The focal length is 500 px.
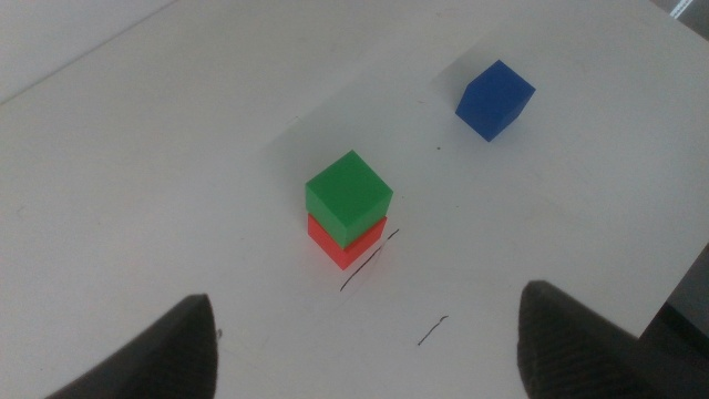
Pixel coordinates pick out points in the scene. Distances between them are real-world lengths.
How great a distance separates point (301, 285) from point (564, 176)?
30.3 centimetres

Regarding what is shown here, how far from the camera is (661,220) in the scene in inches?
20.65

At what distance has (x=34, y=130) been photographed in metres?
0.530

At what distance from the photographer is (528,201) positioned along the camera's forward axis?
0.526 meters

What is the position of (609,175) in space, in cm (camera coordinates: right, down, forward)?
(27.7, -2.6, 54.6)

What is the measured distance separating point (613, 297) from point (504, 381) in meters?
0.139

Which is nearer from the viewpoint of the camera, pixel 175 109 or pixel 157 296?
pixel 157 296

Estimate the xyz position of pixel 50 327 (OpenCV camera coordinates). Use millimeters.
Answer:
(-265, 112, 440)

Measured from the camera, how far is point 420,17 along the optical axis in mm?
645

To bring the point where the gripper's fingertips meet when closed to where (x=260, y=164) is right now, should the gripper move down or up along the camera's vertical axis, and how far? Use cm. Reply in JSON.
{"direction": "up", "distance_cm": 6.8}

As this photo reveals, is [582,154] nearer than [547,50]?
Yes

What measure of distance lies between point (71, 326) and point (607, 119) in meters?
0.594

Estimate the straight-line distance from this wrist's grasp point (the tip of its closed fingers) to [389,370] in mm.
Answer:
343

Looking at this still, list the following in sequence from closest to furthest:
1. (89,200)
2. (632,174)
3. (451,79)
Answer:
(89,200) < (632,174) < (451,79)

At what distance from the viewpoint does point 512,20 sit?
64.9 cm

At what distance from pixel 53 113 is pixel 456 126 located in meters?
0.438

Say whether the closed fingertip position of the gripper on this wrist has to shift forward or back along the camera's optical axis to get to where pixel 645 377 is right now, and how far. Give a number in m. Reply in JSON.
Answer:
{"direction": "back", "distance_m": 0.044}

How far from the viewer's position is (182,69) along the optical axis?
58.3cm

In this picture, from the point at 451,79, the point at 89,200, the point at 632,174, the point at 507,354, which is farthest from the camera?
the point at 451,79

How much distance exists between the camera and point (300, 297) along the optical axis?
0.466m

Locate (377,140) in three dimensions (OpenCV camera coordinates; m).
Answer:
(0.026, -0.066, 0.553)

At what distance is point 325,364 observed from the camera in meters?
0.440

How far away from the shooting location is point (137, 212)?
1.630 ft

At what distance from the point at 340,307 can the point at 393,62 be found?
308 millimetres

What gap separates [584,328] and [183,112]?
1.743 feet

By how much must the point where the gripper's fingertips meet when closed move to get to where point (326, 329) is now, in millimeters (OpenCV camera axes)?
(-29, 86, 335)
